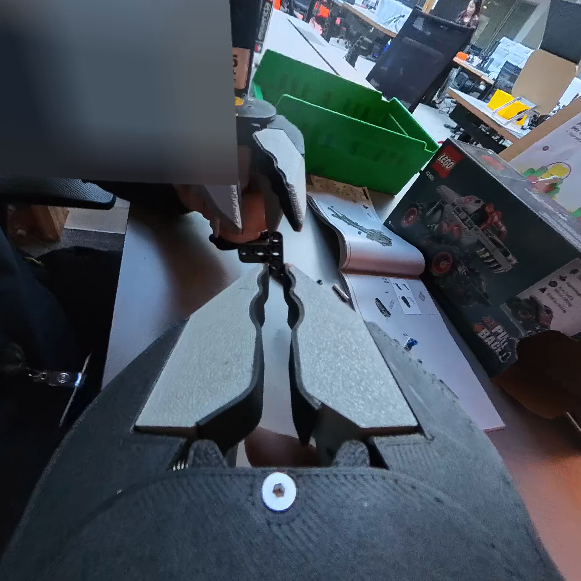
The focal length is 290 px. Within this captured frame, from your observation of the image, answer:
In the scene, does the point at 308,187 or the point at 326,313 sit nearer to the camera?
the point at 326,313

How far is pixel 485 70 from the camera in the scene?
14.410 feet

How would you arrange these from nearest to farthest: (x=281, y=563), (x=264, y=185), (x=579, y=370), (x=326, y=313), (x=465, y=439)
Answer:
(x=281, y=563), (x=465, y=439), (x=326, y=313), (x=264, y=185), (x=579, y=370)

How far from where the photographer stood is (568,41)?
60.46 inches

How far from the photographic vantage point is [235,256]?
1.025 feet

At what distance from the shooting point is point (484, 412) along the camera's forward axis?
298mm

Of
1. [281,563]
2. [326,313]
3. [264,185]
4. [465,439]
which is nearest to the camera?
[281,563]

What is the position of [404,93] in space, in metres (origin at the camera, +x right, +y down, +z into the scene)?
(0.576, -1.010, 1.512)

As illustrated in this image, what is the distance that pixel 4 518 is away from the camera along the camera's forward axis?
0.760ft

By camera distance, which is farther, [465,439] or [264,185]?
[264,185]

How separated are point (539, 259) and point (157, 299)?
36.5 cm

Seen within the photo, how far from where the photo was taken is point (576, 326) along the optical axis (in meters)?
0.270

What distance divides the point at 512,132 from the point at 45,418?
7.832 feet

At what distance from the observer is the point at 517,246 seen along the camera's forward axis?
0.308 metres

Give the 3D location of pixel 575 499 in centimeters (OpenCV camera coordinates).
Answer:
(25.9, 19.1, 27.4)

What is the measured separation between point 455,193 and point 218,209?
0.329m

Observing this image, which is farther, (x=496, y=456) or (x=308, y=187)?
(x=308, y=187)

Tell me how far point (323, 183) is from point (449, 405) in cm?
46.5

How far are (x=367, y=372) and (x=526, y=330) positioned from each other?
0.313m

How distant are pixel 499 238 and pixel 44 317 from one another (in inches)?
19.01

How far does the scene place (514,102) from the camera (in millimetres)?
1895

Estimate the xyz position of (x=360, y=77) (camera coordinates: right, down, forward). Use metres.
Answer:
(0.270, -0.844, 1.159)

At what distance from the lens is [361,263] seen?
1.170ft
